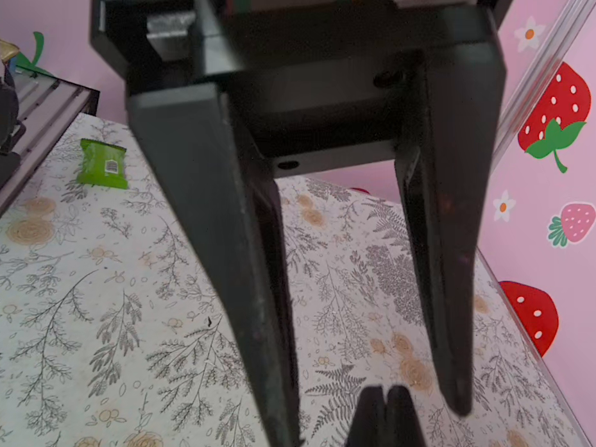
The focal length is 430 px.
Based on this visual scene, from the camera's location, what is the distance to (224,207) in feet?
0.311

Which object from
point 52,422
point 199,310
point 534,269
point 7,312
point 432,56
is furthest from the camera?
point 534,269

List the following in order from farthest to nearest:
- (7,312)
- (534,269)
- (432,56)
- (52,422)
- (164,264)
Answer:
(534,269) → (164,264) → (7,312) → (52,422) → (432,56)

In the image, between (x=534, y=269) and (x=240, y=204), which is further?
(x=534, y=269)

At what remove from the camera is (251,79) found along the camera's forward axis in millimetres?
96

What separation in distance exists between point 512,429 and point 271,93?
1.849 ft

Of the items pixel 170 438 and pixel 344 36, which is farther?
pixel 170 438

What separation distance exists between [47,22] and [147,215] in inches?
13.78

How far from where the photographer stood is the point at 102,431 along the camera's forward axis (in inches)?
15.66

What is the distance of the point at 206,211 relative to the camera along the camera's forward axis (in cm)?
9.5

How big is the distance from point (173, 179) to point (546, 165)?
79.9cm

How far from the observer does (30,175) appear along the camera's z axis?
0.587 metres

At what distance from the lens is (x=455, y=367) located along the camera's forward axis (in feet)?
0.322

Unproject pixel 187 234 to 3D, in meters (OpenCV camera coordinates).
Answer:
(-0.021, 0.001, 0.096)

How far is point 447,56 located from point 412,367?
51.2 cm

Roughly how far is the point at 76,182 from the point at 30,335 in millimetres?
213

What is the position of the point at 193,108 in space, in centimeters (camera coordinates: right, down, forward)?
(-2.0, -2.2, 9.2)

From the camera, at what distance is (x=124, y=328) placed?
0.470 meters

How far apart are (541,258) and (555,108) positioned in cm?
26.8

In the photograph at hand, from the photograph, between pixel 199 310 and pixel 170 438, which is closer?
pixel 170 438

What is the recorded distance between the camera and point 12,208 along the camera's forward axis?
53.5 cm

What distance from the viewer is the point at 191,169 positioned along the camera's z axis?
9.4 centimetres

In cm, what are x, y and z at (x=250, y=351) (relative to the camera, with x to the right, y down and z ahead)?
(-0.9, 2.5, 10.0)
